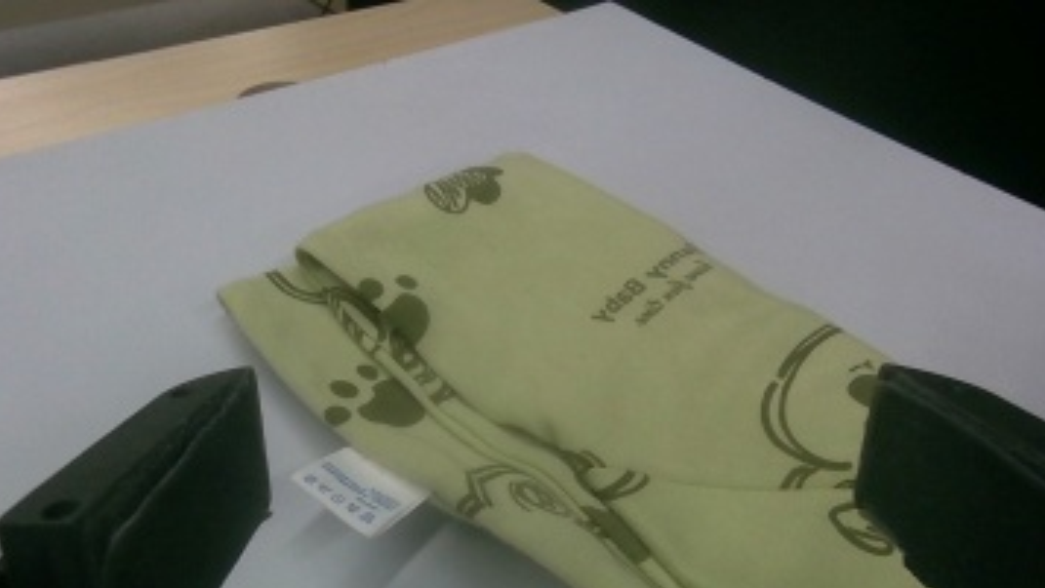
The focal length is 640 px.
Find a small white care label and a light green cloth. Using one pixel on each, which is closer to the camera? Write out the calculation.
Small white care label: at (358, 492), depth: about 14.6 cm
Light green cloth: at (607, 364), depth: about 18.2 cm
Comparison: 14.6 < 18.2
Closer to the camera: small white care label
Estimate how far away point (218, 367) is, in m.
0.185
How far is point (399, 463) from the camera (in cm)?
15.4
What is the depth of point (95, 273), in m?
0.200
